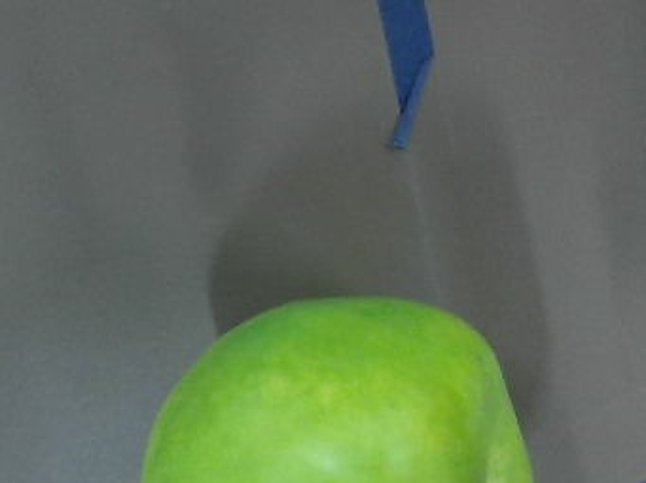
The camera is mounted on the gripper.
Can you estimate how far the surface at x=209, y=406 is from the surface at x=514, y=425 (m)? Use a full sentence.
The surface at x=514, y=425 and the surface at x=209, y=406 sit about 0.065 meters from each other.
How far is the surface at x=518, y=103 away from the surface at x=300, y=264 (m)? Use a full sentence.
The 3D distance between the surface at x=518, y=103 and the surface at x=300, y=264 comes to 0.056 meters.
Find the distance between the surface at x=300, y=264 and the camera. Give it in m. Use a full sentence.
The distance between the camera and the surface at x=300, y=264 comes out to 0.190 meters.
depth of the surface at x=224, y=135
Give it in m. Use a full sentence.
In this image, the depth of the surface at x=224, y=135 is roughly 0.184 meters.
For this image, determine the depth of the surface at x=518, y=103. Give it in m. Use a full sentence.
The surface at x=518, y=103 sits 0.183 meters from the camera.
